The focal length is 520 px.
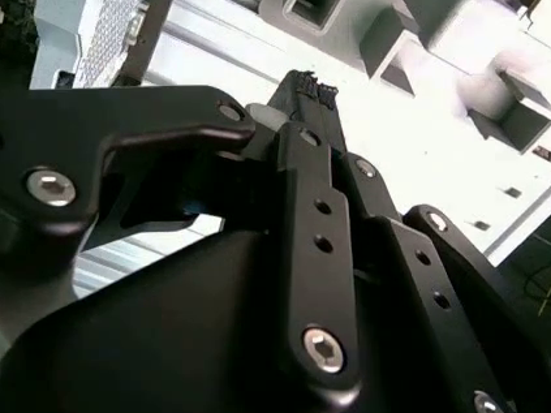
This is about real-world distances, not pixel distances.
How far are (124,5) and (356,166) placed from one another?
6.97 inches

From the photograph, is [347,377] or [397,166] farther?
[397,166]

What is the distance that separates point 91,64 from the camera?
229 mm

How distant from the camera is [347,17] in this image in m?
0.341

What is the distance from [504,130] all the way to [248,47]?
0.637ft

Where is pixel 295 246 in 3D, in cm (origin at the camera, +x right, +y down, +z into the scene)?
(0.3, 0.7, 8.5)

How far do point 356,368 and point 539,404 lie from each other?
1.87 inches

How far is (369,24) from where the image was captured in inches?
13.52

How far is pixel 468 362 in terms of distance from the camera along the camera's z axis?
0.082m

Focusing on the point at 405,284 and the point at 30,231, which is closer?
the point at 30,231

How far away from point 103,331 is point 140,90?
5.9 cm

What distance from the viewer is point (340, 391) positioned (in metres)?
0.066

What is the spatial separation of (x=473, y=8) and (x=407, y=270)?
14.5 centimetres

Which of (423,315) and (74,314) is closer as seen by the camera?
(74,314)

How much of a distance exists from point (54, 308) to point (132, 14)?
25.8 cm

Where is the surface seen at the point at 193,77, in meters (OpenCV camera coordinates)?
(-0.059, -0.093, 0.370)

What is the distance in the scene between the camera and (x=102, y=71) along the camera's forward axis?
0.267 metres

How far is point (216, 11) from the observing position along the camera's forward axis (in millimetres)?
342

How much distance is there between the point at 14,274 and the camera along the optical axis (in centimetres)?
7.3

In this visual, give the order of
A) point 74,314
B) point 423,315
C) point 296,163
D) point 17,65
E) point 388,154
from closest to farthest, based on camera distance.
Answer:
point 74,314 < point 423,315 < point 296,163 < point 17,65 < point 388,154

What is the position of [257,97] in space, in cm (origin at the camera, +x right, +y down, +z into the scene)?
(-1.3, -8.0, 38.0)

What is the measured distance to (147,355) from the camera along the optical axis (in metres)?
0.065

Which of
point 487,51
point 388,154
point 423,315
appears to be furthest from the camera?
point 388,154
